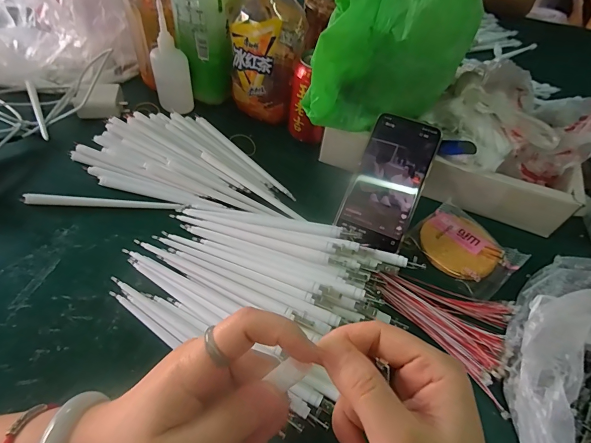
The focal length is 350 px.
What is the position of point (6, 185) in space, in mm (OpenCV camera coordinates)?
(-353, -44, 418)

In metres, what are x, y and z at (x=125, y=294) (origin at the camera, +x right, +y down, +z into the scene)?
(-0.167, 0.071, 0.342)

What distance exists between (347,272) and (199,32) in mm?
366

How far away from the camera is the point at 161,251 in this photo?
14.74 inches

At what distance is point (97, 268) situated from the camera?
359 millimetres

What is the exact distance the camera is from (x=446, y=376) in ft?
0.538

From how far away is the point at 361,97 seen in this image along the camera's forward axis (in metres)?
0.442

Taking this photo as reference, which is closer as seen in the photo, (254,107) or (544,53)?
(254,107)

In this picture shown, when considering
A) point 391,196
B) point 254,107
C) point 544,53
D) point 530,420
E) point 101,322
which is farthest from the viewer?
point 544,53

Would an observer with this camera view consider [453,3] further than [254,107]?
No

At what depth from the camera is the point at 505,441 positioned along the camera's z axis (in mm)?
301

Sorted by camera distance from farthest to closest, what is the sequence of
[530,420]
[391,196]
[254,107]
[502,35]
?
[502,35]
[254,107]
[391,196]
[530,420]

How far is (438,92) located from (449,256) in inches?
7.62

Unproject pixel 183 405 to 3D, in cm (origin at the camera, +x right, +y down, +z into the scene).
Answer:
(-5.0, 8.2, 15.7)

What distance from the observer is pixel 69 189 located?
41.6cm

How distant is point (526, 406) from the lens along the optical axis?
0.290 meters

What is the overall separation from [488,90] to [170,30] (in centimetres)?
42.1

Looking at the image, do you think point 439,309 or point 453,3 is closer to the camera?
point 453,3

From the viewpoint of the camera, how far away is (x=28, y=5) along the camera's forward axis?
619mm

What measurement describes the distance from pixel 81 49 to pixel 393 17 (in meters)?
0.468

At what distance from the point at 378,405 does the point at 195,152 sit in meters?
0.373

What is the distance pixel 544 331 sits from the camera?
0.965 ft

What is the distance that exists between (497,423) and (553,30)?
1193mm
